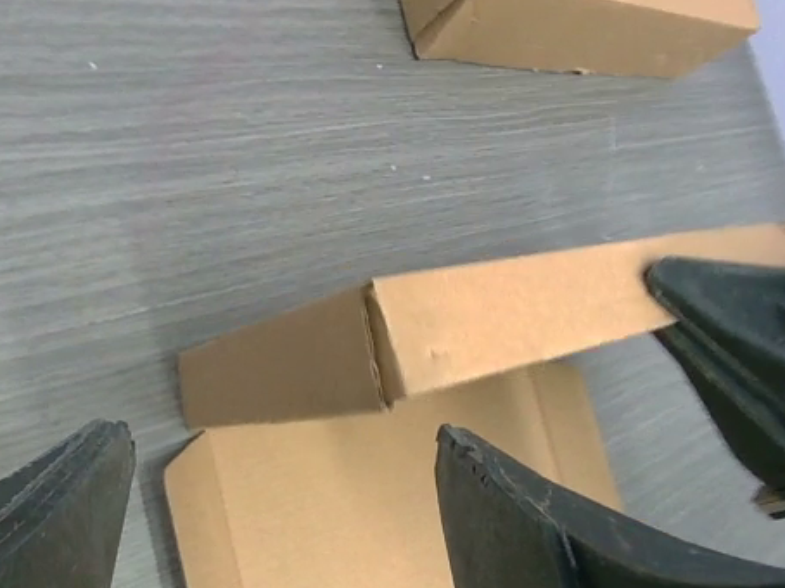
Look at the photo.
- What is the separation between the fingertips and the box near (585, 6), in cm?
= 34.4
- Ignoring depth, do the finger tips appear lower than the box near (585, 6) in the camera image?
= yes
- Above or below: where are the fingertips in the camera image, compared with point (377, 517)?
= above
